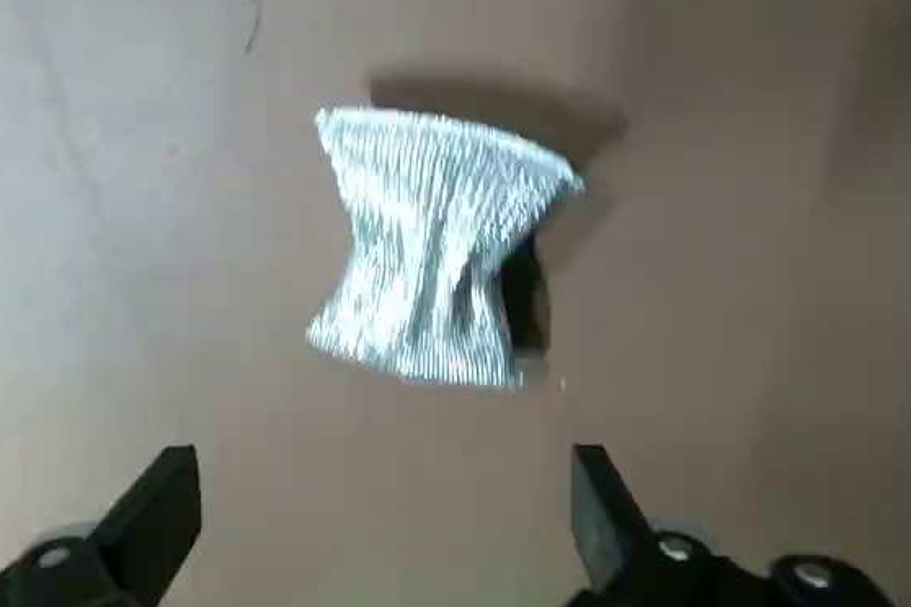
Prompt: Need to know: does aligning with the ribbed silver-grey sponge cloth at (431, 245) require a leftward move of the jaws?
(A) No (B) Yes
Response: (A) No

Prompt: Along the gripper's pointing direction, would the ribbed silver-grey sponge cloth at (431, 245) lie beyond a 0.06 meters advance?
(A) No (B) Yes
Response: (B) Yes

Prompt: Gripper vs the ribbed silver-grey sponge cloth at (431, 245) in the camera picture: move up or move down to point straight at it?
(A) up (B) down
Response: (A) up

